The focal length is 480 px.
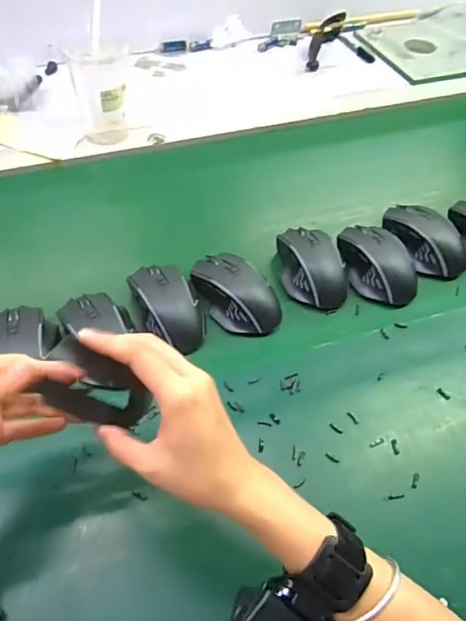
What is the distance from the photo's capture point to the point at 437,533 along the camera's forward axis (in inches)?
15.94

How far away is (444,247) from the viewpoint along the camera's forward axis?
23.41 inches

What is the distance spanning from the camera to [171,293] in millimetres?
504

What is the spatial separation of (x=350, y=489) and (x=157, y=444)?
206 mm

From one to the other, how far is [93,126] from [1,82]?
0.173 metres

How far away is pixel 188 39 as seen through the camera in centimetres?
92.1

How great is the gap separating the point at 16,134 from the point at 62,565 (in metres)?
0.613

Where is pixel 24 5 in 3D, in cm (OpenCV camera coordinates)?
(-33.9, -47.6, 78.8)

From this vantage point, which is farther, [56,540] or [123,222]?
[123,222]

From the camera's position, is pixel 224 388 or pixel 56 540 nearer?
pixel 56 540

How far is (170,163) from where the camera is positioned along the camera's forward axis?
821mm

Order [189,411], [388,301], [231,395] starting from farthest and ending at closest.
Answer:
[388,301], [231,395], [189,411]

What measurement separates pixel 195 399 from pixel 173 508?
0.490 ft

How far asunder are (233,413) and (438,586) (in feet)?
0.708

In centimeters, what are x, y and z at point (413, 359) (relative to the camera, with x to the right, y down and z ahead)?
(18.1, 5.7, 51.6)

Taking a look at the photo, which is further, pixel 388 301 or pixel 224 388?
pixel 388 301

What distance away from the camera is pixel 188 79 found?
2.850 ft

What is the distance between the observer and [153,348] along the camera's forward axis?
30.3 centimetres

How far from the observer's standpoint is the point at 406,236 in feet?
2.032

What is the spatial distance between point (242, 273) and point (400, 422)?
21.9cm

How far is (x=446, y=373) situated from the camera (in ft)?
1.668

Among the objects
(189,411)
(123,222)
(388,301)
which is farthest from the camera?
(123,222)

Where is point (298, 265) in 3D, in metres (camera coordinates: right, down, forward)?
(0.068, -0.044, 0.559)
